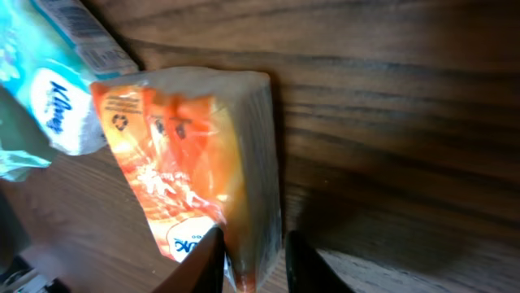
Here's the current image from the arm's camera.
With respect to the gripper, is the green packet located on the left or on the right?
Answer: Left
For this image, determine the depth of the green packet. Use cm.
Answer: Approximately 14.2cm
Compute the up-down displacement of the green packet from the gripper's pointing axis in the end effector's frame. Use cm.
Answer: 0.8cm up
